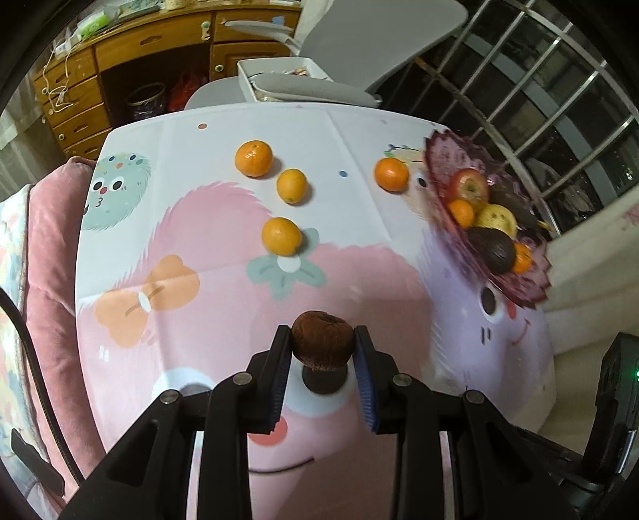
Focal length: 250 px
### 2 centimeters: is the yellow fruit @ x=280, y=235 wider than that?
yes

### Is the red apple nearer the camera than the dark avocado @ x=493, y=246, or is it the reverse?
dark avocado

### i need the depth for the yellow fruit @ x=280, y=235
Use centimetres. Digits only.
20.4

